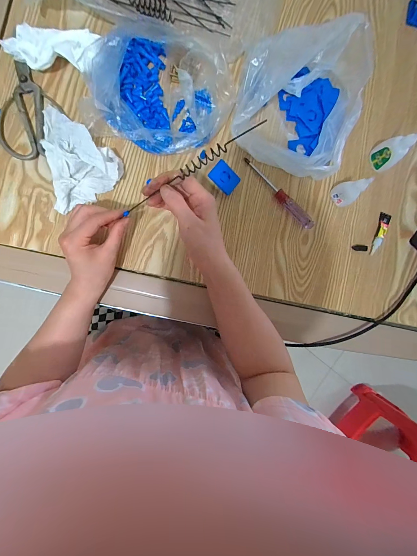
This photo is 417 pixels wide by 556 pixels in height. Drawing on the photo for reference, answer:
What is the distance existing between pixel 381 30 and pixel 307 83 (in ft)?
0.63

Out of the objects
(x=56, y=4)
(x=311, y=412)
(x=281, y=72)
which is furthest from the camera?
(x=56, y=4)

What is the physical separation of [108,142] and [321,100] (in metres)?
0.35

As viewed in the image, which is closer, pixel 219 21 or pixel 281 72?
pixel 281 72

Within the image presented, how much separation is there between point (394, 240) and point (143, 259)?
42.2cm

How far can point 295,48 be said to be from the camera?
1.088 ft

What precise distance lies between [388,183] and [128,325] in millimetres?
577

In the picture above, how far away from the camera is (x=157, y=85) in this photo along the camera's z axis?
0.39 m

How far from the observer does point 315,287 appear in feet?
1.35

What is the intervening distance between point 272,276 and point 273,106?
0.28 metres

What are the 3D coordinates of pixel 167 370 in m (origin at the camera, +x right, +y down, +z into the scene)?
(-0.062, 0.141, 0.381)

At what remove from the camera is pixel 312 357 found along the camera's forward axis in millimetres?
1255

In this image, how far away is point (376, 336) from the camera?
0.56 m

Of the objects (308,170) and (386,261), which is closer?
(308,170)

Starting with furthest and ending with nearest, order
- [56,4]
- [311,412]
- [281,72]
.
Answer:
1. [56,4]
2. [281,72]
3. [311,412]

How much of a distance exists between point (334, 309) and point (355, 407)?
104.9 cm

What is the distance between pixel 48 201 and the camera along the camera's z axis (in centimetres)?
36.5

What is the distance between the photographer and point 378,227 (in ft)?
1.39

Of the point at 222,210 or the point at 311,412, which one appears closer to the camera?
the point at 311,412

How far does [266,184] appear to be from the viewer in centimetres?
40.6

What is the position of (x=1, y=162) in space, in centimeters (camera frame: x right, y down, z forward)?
(-29.6, -16.6, 35.8)

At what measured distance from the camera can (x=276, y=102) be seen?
16.24 inches

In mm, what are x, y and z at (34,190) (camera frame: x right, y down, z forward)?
(-252, -127, 363)
